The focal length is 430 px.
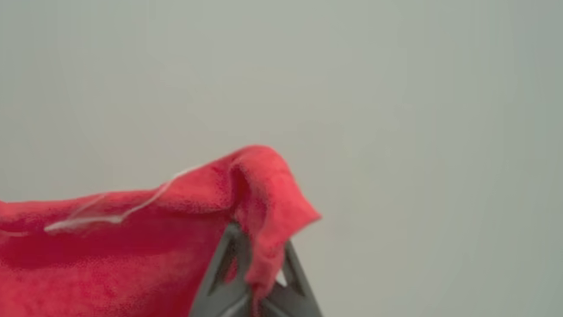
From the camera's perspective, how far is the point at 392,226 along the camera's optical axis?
430mm

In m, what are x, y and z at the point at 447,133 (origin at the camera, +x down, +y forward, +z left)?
(-0.021, 0.411, -0.152)

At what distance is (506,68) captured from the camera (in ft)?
1.33

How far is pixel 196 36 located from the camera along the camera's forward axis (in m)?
0.41

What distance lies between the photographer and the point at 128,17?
16.27 inches

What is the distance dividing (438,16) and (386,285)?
0.26m

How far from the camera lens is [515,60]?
40.4 cm

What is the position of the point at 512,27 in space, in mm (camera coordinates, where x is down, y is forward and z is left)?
(-115, 402, -203)

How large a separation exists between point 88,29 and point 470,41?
0.36 meters

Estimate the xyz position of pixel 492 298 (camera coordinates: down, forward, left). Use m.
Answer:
(0.136, 0.417, -0.202)

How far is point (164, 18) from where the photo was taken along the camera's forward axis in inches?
16.22

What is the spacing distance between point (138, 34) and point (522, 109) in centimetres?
36.7

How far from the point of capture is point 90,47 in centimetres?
41.7

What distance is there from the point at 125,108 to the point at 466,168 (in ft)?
1.11

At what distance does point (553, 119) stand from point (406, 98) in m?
0.13

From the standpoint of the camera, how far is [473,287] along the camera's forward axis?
1.367 ft

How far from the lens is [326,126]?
42.3cm

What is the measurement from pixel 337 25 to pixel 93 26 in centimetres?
23.9
